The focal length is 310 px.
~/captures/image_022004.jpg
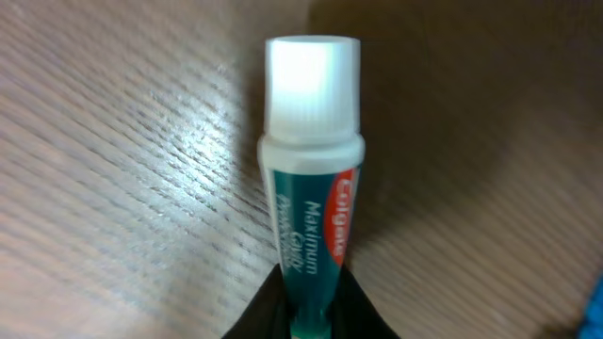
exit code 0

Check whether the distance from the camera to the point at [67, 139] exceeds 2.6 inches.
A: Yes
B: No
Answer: A: Yes
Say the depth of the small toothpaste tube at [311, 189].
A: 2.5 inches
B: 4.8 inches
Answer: A: 2.5 inches
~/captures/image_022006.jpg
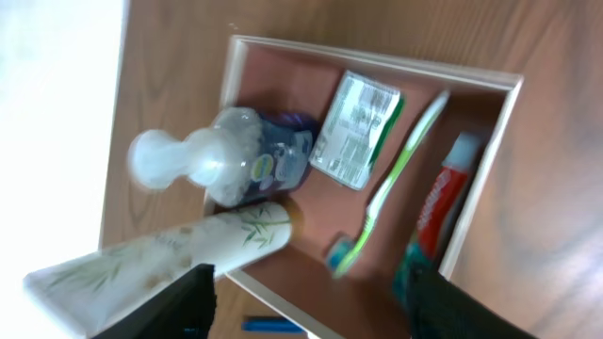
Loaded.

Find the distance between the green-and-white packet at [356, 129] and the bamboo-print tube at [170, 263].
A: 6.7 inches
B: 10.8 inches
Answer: A: 6.7 inches
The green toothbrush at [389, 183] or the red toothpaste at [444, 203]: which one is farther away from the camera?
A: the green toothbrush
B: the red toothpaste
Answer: A: the green toothbrush
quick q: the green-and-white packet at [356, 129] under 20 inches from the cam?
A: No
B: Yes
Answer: B: Yes
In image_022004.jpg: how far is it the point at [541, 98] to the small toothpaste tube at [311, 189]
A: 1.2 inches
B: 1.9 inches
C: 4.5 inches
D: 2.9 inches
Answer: D: 2.9 inches
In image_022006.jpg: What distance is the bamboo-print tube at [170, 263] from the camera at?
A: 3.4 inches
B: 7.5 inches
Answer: B: 7.5 inches
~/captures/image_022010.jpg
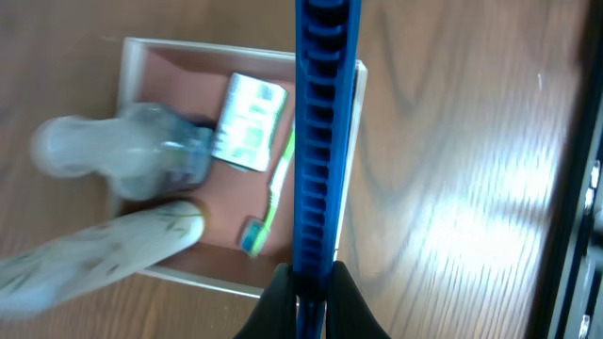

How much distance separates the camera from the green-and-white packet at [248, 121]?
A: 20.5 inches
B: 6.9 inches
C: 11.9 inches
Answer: C: 11.9 inches
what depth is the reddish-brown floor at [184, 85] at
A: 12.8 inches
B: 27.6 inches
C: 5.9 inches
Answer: A: 12.8 inches
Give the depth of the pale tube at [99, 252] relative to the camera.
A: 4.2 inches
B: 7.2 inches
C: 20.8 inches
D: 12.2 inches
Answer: B: 7.2 inches
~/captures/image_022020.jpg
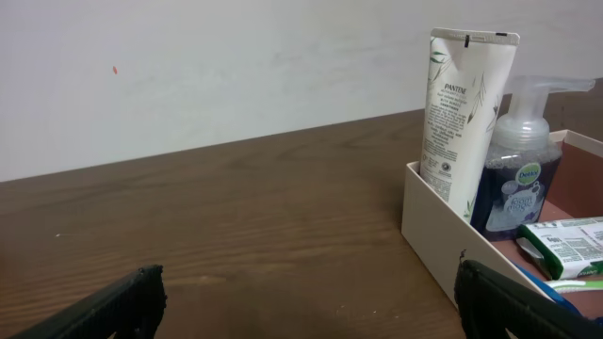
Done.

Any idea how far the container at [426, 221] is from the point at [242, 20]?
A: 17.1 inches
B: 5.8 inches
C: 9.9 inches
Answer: A: 17.1 inches
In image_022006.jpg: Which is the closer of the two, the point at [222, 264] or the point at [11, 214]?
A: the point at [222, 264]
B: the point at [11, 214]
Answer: A: the point at [222, 264]
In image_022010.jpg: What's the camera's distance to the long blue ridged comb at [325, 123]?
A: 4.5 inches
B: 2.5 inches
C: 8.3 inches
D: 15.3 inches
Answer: B: 2.5 inches
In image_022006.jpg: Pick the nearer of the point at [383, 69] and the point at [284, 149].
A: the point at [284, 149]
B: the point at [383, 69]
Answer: B: the point at [383, 69]
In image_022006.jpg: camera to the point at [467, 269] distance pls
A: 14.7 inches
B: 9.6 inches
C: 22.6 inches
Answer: B: 9.6 inches
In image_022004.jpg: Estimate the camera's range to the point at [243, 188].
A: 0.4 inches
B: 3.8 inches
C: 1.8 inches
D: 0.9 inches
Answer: B: 3.8 inches
